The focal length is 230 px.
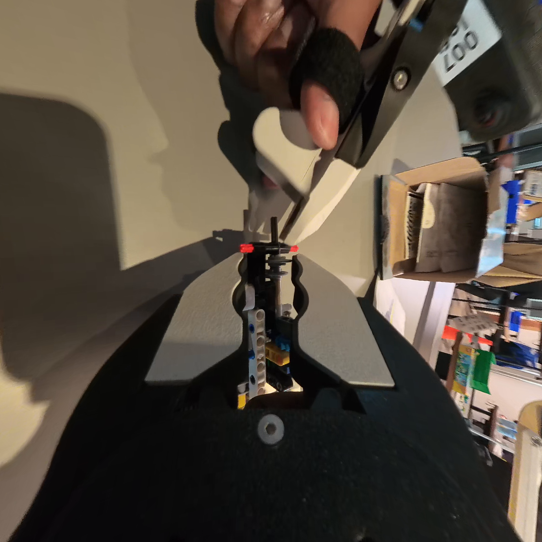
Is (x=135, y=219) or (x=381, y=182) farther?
(x=381, y=182)

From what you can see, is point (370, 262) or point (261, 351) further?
point (370, 262)

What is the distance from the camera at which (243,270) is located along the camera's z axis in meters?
0.120

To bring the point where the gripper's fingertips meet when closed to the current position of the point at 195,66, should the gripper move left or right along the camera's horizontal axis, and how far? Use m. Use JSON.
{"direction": "left", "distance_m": 0.046}

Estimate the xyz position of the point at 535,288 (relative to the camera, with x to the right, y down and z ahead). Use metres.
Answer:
(3.332, 0.219, 2.863)

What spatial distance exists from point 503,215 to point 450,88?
402mm

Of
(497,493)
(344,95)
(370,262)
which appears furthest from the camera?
(497,493)

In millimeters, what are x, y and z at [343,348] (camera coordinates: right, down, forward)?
(23, 25, 73)

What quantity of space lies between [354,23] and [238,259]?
0.373 feet

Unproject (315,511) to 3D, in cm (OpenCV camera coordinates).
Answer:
(0.8, 4.2, 4.0)

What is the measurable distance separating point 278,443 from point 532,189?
316.0cm

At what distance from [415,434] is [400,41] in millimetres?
141

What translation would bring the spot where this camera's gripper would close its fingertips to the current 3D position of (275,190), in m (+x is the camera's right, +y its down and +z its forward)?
(0.004, -0.058, 0.043)

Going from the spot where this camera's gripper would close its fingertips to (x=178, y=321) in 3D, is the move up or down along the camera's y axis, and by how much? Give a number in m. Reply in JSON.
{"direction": "down", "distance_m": 0.027}

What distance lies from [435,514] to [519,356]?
628.7 cm

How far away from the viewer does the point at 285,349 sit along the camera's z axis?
138mm

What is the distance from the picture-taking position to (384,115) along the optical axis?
0.336 feet

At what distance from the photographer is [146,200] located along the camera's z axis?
0.128 metres

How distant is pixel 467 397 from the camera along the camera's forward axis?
1.559 m

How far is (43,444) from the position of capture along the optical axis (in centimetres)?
10.6

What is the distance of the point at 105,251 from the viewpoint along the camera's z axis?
0.118 m

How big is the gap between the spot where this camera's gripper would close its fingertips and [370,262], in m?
0.205

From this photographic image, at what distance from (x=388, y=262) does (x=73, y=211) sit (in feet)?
1.003

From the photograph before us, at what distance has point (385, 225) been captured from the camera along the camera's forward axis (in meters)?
0.291

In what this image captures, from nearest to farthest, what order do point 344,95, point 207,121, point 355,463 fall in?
point 355,463
point 344,95
point 207,121

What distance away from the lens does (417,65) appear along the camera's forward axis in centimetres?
9.5

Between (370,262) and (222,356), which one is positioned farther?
(370,262)
